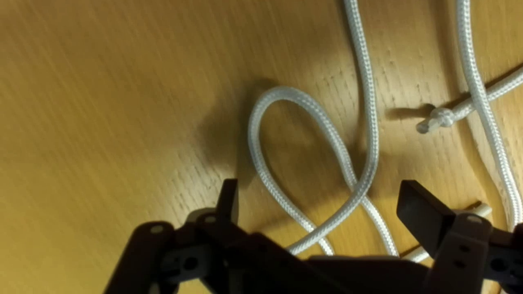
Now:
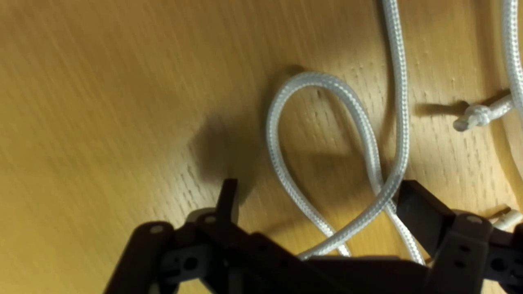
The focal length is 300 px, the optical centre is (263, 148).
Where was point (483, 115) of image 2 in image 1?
[446, 117]
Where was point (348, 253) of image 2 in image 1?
[329, 247]
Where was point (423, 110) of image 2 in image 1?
[392, 114]
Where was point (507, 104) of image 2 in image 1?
[469, 106]
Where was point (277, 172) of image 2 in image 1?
[260, 175]
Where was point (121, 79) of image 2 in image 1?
[114, 94]
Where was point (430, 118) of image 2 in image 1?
[400, 121]
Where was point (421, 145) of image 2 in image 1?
[392, 145]
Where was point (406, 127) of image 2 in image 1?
[375, 130]
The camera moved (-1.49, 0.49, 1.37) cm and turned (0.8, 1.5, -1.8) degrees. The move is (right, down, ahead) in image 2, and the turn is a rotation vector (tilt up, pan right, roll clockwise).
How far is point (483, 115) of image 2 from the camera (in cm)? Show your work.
In image 1: (446, 117)
Lens distortion: small
Corrected for the turn = (446, 117) rotated by (-0.8, -1.5, 1.8) degrees = (436, 127)
Disparity in x = 436 - 483 = -47 px
Pixels from centre = 436 - 263 = 173 px
Depth = (focal length · move right - pixels from centre · move ahead) / disparity = (300 · (-1.49) - 173 · 1.37) / (-47) = (-447 - 237.01) / (-47) = -684.01 / (-47) = 14.6 cm
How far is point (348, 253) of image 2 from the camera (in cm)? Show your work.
In image 1: (329, 247)
Lens distortion: small
Corrected for the turn = (329, 247) rotated by (-0.8, -1.5, 1.8) degrees = (318, 253)
Disparity in x = 318 - 348 = -30 px
Pixels from centre = 318 - 263 = 55 px
Depth = (focal length · move right - pixels from centre · move ahead) / disparity = (300 · (-1.49) - 55 · 1.37) / (-30) = (-447 - 75.35) / (-30) = -522.35 / (-30) = 17.4 cm
